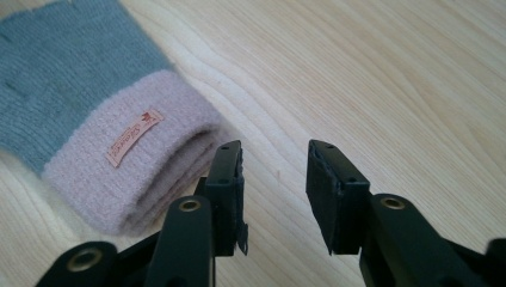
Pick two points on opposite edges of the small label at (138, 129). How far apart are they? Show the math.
Actual size ≈ 3.1 cm
Edges: (109, 161), (156, 111)
Apparent size = √((156 - 109)² + (161 - 111)²) = 69 px
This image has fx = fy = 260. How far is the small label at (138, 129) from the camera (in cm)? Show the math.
Distance from the camera = focal length × actual size / apparent size = 260 × 3.1 / 69 = 11.7 cm
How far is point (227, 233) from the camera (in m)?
0.076
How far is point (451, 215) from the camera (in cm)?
17.0
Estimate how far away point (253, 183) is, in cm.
16.1
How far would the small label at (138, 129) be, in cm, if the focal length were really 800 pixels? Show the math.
Distance from the camera = focal length × actual size / apparent size = 800 × 3.1 / 69 = 35.9 cm
